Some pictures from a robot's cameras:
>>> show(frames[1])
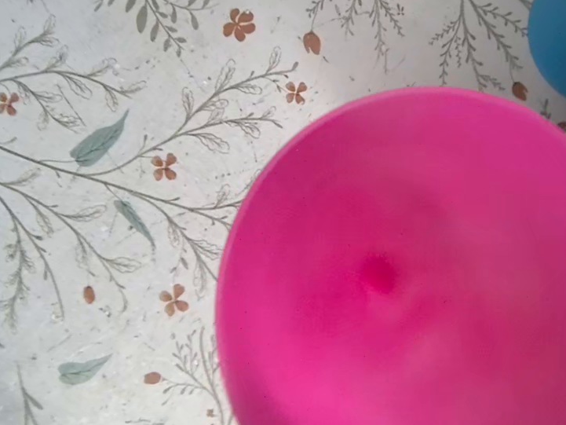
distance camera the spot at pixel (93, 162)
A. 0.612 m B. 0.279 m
B.

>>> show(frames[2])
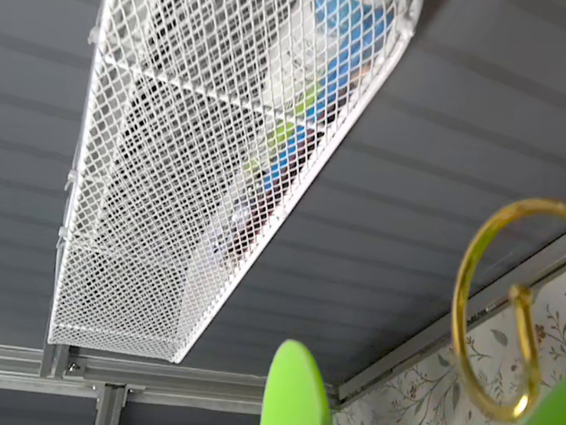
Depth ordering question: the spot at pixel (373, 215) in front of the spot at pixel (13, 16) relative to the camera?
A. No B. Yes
A.

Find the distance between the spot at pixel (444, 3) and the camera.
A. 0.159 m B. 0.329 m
B.

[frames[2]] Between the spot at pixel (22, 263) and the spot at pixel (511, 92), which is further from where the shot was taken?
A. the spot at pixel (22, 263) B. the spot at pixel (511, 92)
A.

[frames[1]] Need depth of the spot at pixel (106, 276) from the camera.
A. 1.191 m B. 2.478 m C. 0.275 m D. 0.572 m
C.

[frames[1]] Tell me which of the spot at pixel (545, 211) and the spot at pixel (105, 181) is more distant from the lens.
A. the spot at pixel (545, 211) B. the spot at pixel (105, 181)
B.

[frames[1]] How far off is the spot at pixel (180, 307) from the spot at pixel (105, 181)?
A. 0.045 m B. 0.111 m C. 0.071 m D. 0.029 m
C.

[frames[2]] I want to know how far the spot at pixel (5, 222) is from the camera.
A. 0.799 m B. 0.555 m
B.

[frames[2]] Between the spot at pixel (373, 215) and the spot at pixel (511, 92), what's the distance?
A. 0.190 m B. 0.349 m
A.

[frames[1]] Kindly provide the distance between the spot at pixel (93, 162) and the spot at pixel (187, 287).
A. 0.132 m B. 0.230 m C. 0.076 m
C.

